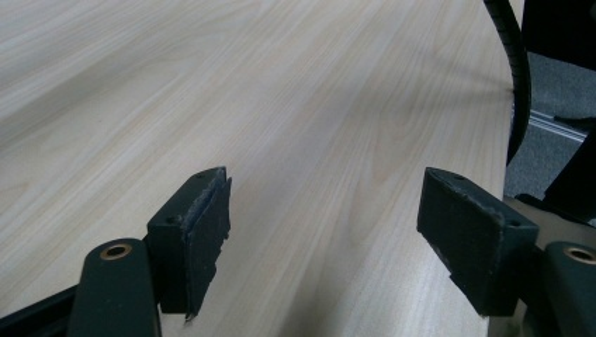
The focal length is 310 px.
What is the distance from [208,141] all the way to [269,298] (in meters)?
0.100

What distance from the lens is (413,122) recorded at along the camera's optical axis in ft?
0.688

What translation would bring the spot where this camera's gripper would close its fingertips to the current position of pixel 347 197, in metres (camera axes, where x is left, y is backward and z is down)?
(-0.018, -0.058, 0.009)

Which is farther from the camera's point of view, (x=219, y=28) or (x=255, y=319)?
(x=219, y=28)

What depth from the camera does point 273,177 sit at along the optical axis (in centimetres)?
17.6

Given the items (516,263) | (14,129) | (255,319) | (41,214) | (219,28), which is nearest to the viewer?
(516,263)

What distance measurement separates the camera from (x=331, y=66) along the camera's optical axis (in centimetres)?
24.0

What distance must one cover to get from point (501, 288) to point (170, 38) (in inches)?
10.61

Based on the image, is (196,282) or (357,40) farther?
(357,40)

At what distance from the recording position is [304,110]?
0.210 meters

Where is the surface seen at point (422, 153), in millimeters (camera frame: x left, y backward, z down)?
(-79, -194, -10)

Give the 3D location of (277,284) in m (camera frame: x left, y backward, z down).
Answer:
(0.010, -0.142, 0.054)

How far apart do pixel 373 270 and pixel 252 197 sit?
0.240 feet

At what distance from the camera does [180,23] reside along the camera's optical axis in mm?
262

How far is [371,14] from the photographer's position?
0.955ft

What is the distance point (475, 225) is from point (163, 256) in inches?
2.99

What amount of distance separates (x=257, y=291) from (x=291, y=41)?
202 millimetres

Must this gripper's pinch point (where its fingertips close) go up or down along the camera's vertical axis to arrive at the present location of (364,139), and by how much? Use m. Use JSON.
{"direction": "up", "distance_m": 0.026}

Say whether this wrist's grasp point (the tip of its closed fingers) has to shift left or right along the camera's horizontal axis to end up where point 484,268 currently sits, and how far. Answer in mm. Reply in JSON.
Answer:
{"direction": "right", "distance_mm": 36}

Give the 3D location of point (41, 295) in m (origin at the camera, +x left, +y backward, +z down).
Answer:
(0.112, -0.133, 0.056)

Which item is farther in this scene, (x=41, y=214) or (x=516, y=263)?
(x=41, y=214)

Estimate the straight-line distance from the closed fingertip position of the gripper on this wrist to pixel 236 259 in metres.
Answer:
0.063

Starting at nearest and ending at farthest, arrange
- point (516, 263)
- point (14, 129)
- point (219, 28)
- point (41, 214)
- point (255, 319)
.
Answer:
point (516, 263) → point (255, 319) → point (41, 214) → point (14, 129) → point (219, 28)

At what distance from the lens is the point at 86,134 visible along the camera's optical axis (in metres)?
0.186

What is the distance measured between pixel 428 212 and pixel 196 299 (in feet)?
0.249

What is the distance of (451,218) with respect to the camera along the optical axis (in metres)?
0.087

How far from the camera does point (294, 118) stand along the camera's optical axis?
20.4 cm
